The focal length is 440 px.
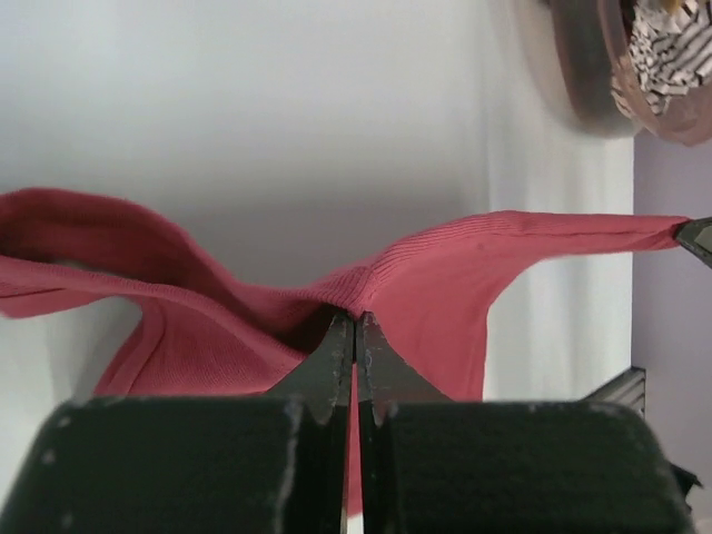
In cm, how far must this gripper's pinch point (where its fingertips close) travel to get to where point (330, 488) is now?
9.0

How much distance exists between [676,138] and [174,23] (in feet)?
2.06

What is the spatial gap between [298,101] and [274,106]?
0.02 m

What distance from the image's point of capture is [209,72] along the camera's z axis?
0.28 metres

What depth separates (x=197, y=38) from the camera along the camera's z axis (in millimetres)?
270

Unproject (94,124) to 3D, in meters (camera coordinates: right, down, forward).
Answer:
(-0.146, -0.077, 0.237)

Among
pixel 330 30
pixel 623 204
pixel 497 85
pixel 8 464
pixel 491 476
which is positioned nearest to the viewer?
pixel 491 476

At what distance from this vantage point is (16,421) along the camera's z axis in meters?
0.23

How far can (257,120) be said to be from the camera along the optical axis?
0.30 meters

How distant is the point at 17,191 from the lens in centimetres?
20.9

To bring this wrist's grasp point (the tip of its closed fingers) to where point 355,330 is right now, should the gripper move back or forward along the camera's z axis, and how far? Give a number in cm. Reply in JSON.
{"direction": "back", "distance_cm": 2.5}

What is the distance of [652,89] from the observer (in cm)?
62.1

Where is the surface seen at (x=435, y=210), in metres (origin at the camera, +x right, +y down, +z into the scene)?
(0.073, -0.052, 0.414)

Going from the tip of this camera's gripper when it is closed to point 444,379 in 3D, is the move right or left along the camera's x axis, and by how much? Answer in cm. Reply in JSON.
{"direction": "right", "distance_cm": 8.4}

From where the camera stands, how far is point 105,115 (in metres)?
0.24

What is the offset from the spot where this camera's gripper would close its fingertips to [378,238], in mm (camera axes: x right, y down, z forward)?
(19, -41, 223)

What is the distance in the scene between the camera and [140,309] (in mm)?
250

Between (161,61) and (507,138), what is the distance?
1.195 ft

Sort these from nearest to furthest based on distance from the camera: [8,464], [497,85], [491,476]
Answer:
[491,476]
[8,464]
[497,85]

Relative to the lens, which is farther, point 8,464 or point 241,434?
point 8,464

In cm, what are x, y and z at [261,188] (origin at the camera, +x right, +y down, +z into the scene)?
(-6.8, -5.3, 30.2)

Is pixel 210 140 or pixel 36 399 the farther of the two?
pixel 210 140

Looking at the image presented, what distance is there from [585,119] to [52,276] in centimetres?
61.0

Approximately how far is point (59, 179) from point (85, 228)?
2.9cm

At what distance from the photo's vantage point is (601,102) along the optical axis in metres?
0.55

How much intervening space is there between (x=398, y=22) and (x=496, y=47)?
14.6 cm
